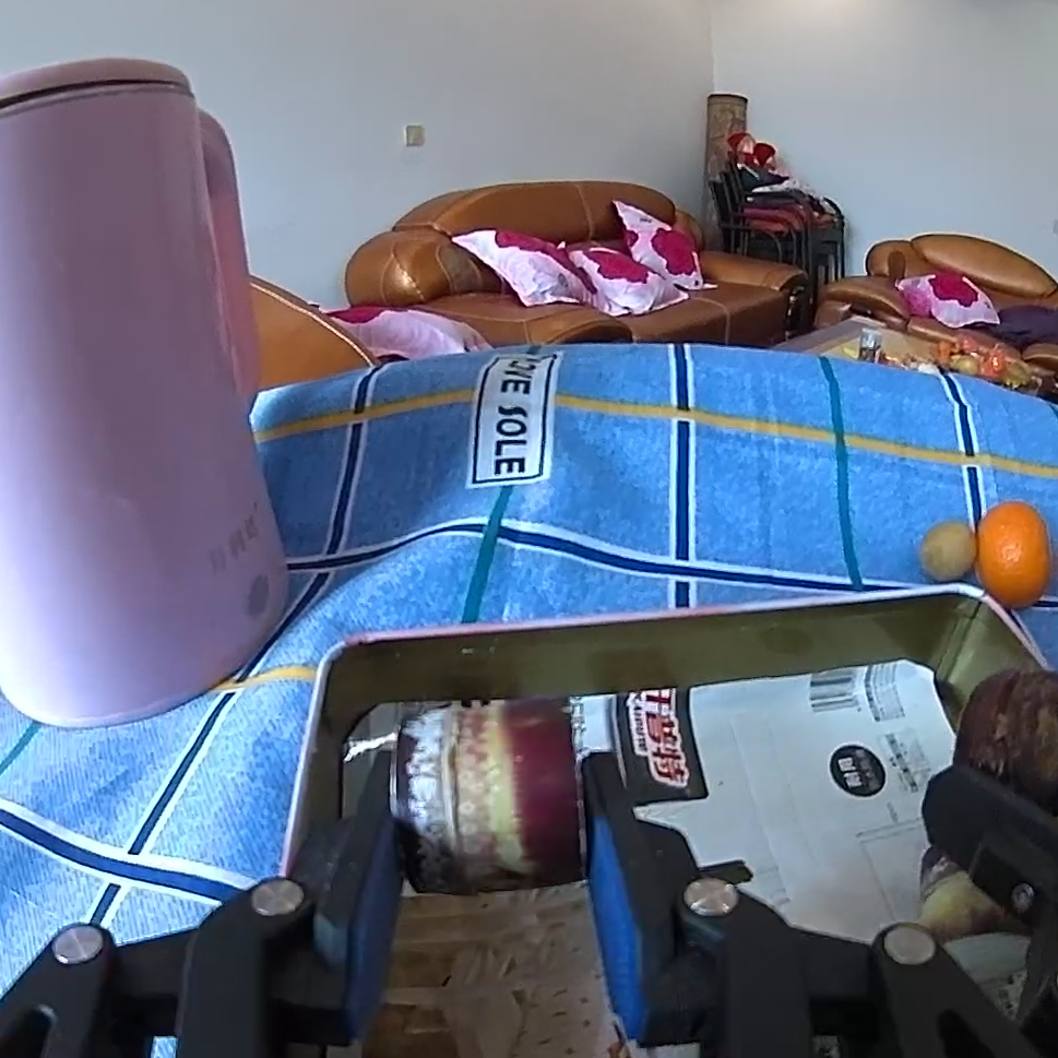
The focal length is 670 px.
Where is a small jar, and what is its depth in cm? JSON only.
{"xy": [487, 796], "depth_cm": 9.7}
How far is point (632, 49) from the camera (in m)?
2.63
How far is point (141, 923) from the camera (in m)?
0.14
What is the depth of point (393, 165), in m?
2.12
